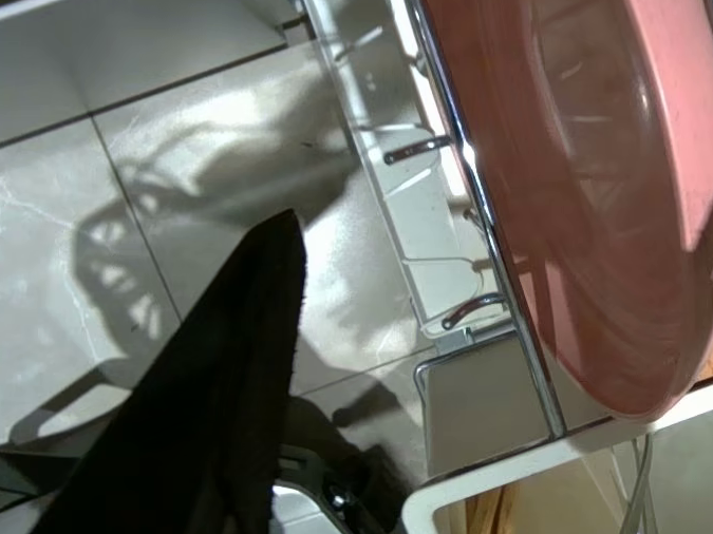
Question: By what amount is point (11, 305) deeper than the white caddy located at (477, 480) (cm)?
Answer: 62.6 centimeters

Question: Measure the straight-line distance from the white caddy located at (477, 480) to point (48, 287). In cm, please.
Answer: 73.6 centimeters

Question: what depth is point (26, 187) at
In cm, please.
Answer: 84.1 centimeters

